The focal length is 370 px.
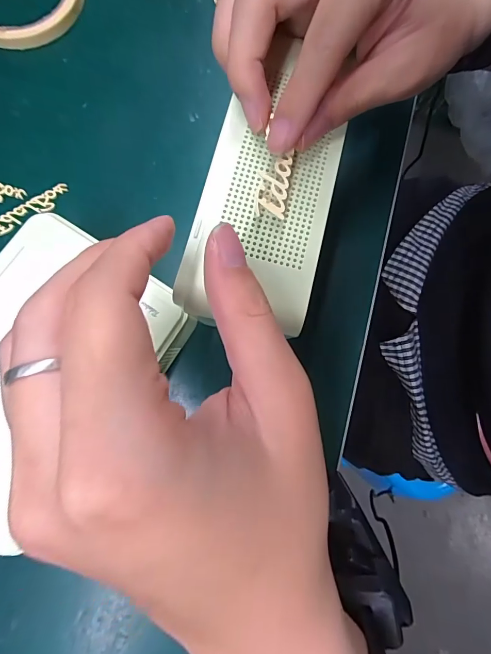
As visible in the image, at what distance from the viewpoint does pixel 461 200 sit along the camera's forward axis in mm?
355

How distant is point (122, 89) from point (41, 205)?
0.109 m

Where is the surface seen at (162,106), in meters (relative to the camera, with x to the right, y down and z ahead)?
(-0.064, -0.171, 0.260)

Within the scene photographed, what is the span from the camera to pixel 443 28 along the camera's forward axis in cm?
12.3

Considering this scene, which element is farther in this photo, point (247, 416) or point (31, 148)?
point (31, 148)

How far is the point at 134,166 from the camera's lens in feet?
0.846

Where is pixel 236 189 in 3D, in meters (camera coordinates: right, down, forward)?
(-0.003, -0.059, 0.146)

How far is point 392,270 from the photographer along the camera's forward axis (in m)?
0.345

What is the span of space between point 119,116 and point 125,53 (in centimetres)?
5.7

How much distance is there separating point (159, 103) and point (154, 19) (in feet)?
0.252

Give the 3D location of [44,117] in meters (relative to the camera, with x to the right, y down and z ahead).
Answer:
(-0.150, -0.159, 0.260)

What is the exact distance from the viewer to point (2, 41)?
256 millimetres

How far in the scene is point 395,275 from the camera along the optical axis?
0.343 meters

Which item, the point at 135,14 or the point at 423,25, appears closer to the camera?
the point at 423,25

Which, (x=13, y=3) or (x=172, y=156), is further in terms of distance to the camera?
(x=13, y=3)

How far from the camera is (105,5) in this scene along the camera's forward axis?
0.872 ft

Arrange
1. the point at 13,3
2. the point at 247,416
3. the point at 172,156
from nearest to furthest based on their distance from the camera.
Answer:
1. the point at 247,416
2. the point at 172,156
3. the point at 13,3

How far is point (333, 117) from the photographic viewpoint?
134 mm

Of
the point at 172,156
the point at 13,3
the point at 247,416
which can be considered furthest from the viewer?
the point at 13,3

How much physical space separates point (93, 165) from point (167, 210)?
0.220ft

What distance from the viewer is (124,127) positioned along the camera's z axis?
0.851ft

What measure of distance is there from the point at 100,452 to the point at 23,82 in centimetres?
31.4

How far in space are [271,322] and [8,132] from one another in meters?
0.275
